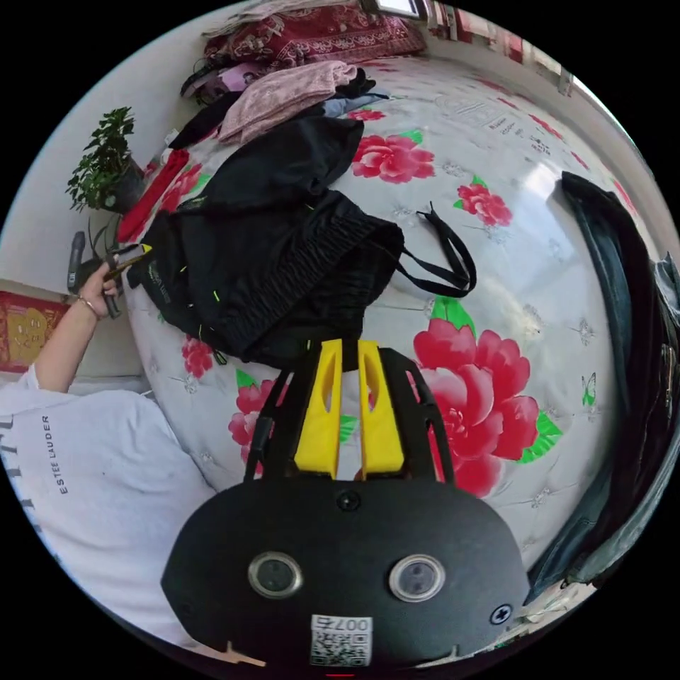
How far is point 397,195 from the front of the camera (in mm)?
211

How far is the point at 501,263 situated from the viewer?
0.18 meters

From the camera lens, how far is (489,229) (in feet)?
0.60

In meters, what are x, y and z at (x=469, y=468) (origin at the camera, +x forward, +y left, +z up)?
(0.167, -0.141, -0.133)

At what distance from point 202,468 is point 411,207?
1.572 ft

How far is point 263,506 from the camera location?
0.04 metres

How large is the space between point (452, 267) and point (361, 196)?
0.492 ft

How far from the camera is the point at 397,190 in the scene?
21.1 cm

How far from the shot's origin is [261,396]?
22.6cm

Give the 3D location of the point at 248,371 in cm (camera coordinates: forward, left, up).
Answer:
(23.2, 11.6, -3.0)

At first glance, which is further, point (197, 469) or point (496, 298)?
point (197, 469)

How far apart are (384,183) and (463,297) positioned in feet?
0.62

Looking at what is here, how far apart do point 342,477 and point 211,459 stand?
20.0 centimetres

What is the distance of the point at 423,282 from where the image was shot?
0.19 meters

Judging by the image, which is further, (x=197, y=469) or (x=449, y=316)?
(x=197, y=469)

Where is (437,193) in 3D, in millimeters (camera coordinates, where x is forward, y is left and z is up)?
(200, -128, 204)

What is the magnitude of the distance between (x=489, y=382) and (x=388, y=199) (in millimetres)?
249

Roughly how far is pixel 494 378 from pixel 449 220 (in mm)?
192

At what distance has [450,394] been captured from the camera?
18.1 centimetres

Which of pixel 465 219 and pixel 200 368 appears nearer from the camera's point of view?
pixel 465 219

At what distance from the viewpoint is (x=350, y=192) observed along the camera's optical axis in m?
0.22
